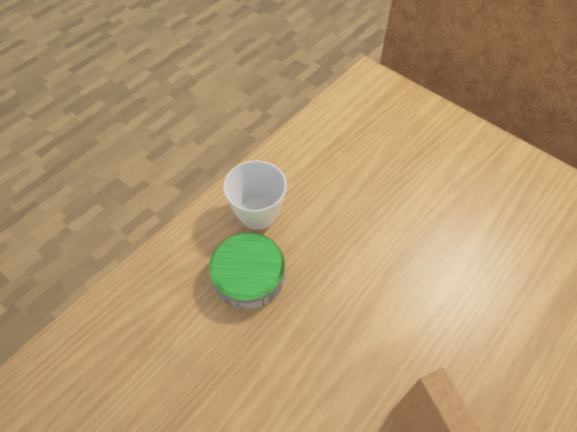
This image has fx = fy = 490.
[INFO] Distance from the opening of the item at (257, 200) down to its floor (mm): 59
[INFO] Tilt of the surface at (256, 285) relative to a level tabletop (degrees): 0
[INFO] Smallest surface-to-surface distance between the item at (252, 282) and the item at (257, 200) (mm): 13
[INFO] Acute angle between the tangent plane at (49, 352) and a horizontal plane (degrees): 0
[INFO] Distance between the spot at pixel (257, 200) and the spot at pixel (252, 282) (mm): 131
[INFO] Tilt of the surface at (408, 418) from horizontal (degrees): 90
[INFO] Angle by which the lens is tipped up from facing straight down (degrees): 33
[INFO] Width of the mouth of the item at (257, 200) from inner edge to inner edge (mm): 70
